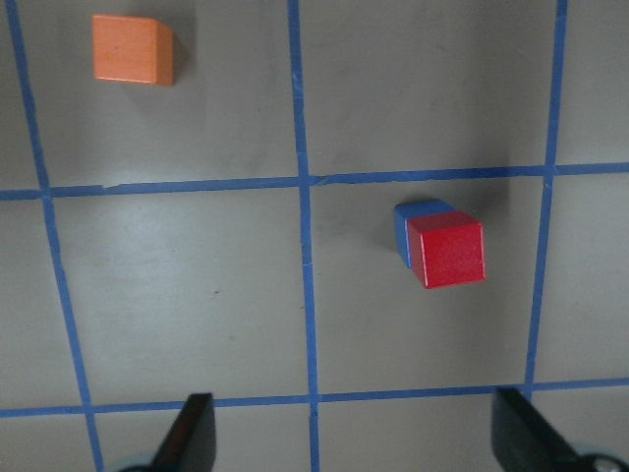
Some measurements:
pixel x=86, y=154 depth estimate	16.8 inches
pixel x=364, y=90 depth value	16.5 inches
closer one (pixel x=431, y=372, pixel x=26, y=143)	pixel x=26, y=143
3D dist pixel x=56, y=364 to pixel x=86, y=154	9.0 inches
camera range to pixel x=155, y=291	18.3 inches
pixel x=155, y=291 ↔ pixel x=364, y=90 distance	11.2 inches
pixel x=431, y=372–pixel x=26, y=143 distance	18.3 inches
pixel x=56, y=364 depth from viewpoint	19.0 inches
